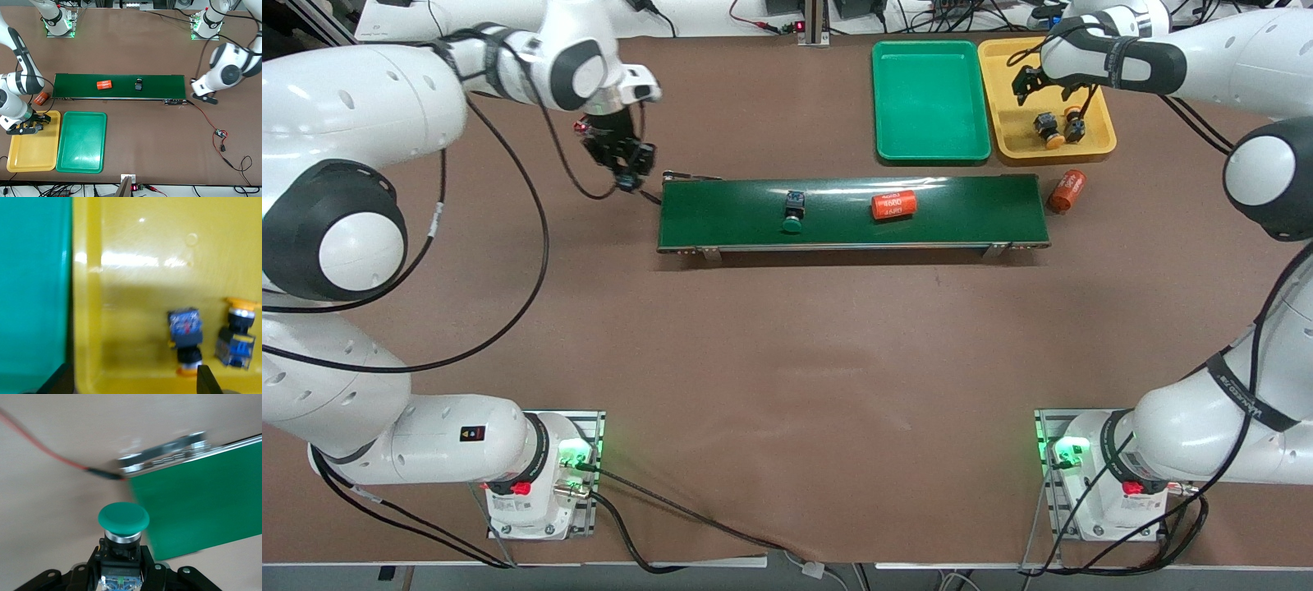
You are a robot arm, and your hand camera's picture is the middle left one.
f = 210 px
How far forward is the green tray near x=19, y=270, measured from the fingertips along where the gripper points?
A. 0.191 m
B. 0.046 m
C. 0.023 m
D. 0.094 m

D

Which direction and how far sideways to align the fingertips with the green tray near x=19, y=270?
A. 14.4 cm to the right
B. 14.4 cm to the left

B

